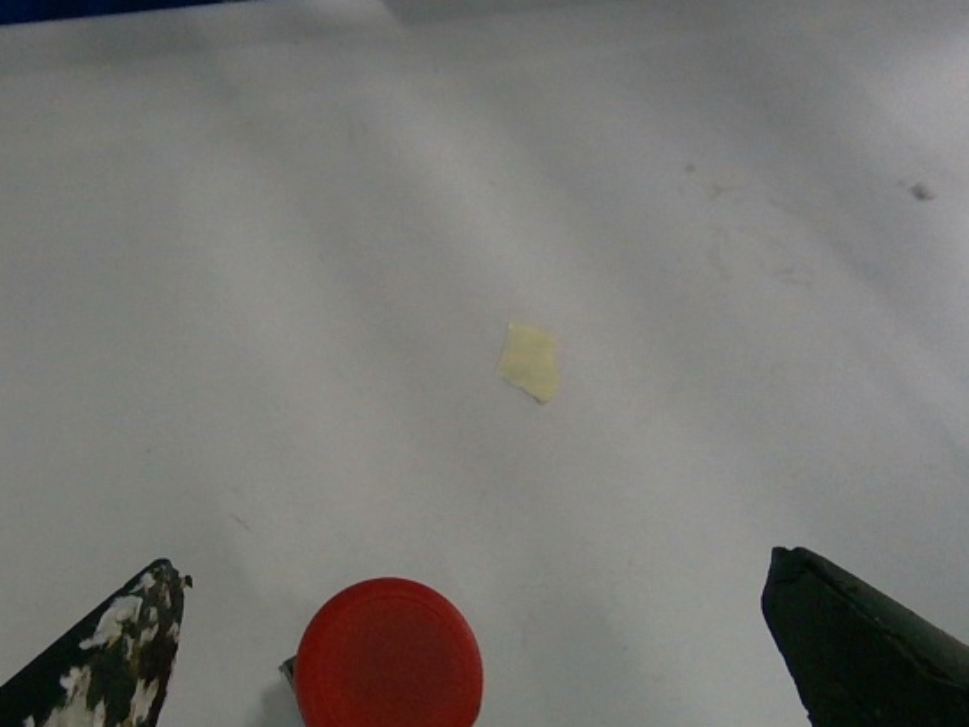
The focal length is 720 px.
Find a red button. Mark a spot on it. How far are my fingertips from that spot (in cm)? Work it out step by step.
Where the fingertips would meet: pixel (484, 583), depth ≈ 10.0 cm
Red button: pixel (390, 664), depth ≈ 13.9 cm
Forward = object depth − fingertip depth = 13.9 − 10.0 = 3.9 cm
Right of the fingertips ≈ -1.5 cm
Down from the fingertips ≈ 2.5 cm
Total distance = √(forward² + right² + down²) = √(3.9² + (-1.5)² + 2.5²) = 4.9 cm
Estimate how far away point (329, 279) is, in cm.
27.4
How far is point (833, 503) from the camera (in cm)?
28.0
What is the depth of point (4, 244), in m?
0.249
